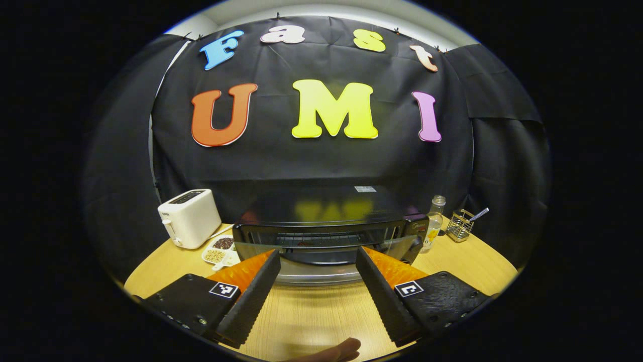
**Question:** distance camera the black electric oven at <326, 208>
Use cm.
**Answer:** approximately 27.3 centimeters

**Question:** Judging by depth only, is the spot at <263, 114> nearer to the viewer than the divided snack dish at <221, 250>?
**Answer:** no

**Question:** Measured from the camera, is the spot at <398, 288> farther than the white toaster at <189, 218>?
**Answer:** no

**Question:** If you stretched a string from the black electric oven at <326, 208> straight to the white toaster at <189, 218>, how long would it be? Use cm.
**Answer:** approximately 38.1 centimeters

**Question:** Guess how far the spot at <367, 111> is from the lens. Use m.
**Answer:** approximately 0.578 meters

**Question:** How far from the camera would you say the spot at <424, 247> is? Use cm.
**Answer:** approximately 34.2 centimeters

